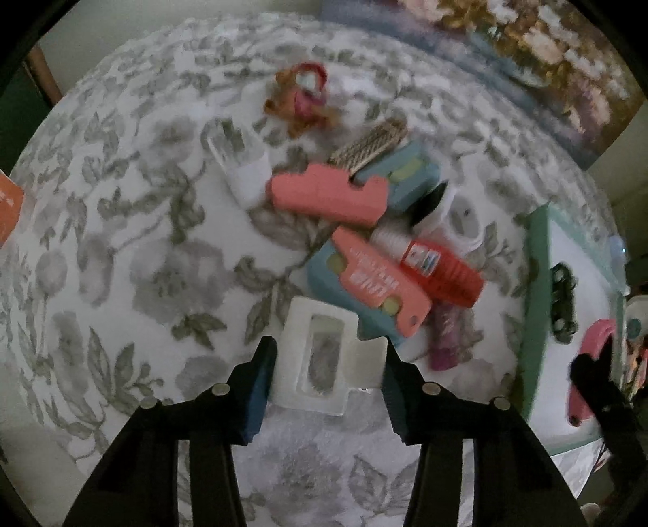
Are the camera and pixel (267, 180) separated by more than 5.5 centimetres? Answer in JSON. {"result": true}
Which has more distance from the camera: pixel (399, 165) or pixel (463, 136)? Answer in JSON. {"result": "pixel (463, 136)"}
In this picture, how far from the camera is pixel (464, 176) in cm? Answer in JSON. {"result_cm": 18.3}
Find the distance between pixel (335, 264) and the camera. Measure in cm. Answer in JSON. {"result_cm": 13.2}
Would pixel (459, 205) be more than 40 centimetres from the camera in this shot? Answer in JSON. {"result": false}
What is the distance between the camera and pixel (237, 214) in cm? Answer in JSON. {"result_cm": 15.2}
